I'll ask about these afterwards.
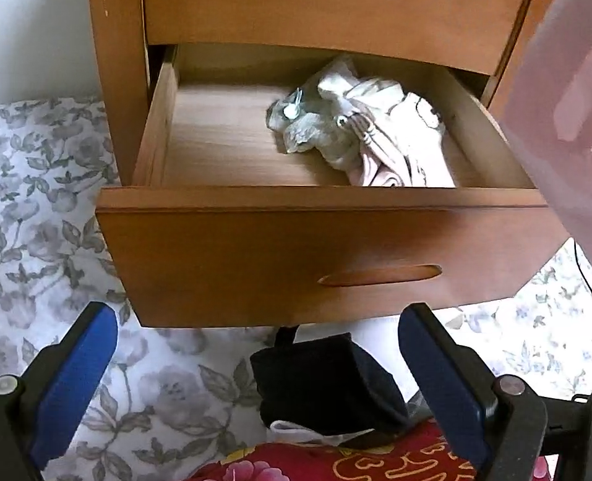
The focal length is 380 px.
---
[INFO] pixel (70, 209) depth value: 19.3 inches
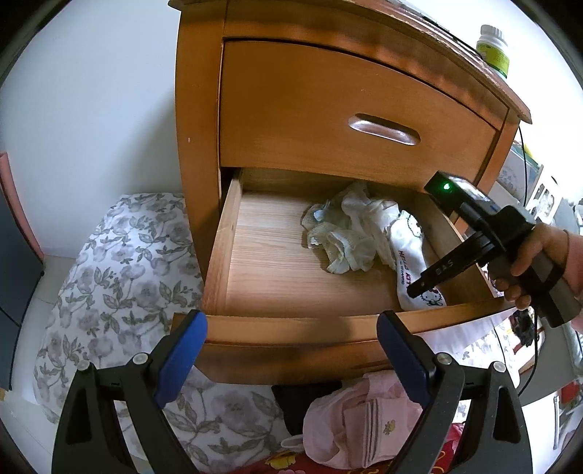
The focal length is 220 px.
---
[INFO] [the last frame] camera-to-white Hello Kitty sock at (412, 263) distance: 11.9 inches
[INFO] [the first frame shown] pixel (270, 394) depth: 12.3 inches
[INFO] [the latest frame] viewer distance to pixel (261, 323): 4.8 inches
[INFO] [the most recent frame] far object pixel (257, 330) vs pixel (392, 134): Pixel (392, 134)
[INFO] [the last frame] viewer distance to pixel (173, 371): 2.7 inches
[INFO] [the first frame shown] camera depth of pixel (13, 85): 24.0 inches
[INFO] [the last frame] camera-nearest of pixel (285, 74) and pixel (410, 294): Pixel (285, 74)
